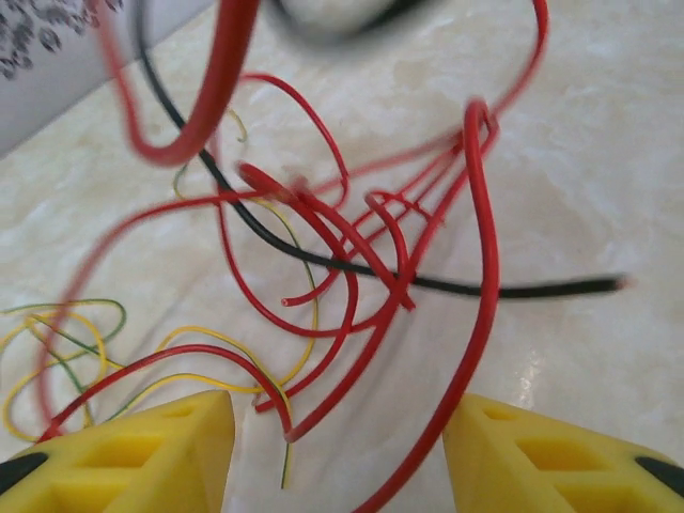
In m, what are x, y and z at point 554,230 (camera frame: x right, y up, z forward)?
(0.102, 0.014, 0.194)

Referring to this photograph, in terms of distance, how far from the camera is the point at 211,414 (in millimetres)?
80

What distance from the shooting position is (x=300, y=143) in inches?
9.92

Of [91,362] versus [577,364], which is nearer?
[577,364]

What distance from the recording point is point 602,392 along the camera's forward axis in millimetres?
150

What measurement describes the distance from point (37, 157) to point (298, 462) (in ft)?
0.871

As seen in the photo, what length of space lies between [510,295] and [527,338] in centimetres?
1.8

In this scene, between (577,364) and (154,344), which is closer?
(577,364)

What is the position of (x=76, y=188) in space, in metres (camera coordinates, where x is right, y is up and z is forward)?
(-0.158, 0.044, 0.254)

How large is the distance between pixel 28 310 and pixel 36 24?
200 millimetres

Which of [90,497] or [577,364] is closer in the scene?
[90,497]

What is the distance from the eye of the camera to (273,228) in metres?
0.216

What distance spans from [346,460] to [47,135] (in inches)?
11.68

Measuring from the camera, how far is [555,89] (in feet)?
0.828

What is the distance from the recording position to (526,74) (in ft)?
0.841

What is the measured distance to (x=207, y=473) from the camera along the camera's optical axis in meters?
0.079

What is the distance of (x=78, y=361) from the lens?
184 mm

